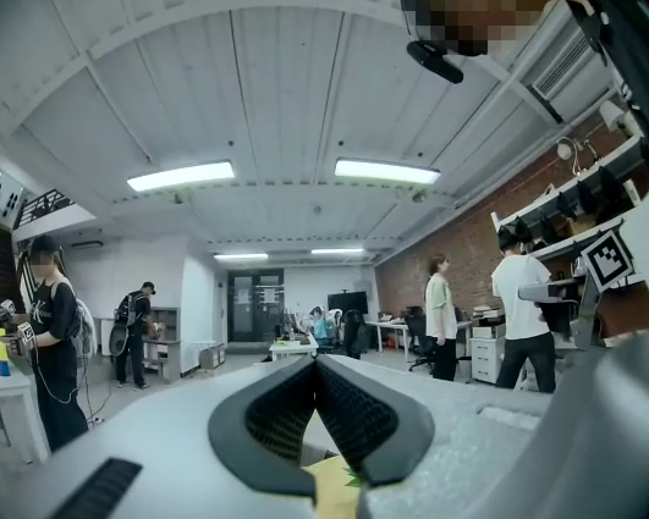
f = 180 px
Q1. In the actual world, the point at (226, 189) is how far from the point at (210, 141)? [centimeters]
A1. Approx. 84.3cm.

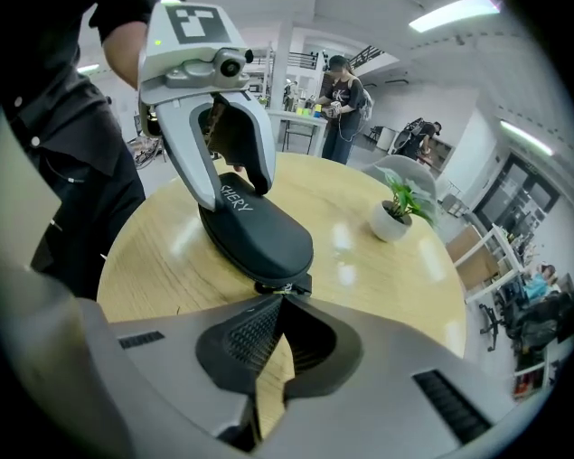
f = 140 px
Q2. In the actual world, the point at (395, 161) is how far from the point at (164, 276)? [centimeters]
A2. Approx. 78.0cm.

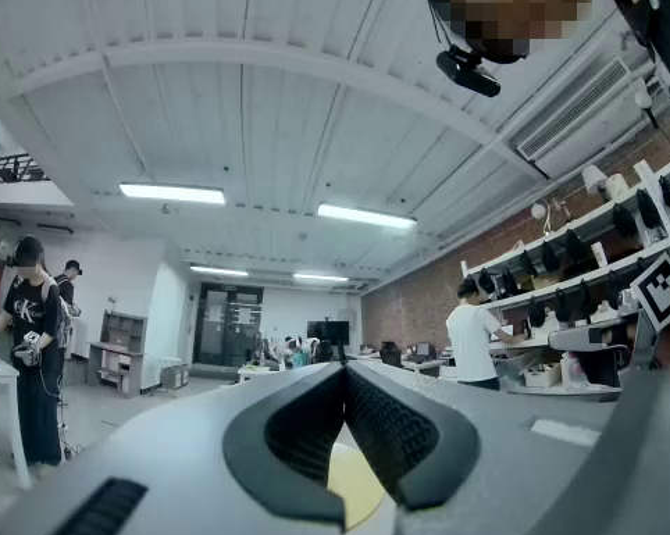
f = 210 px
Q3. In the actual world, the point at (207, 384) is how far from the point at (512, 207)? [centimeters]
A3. Approx. 667.8cm.

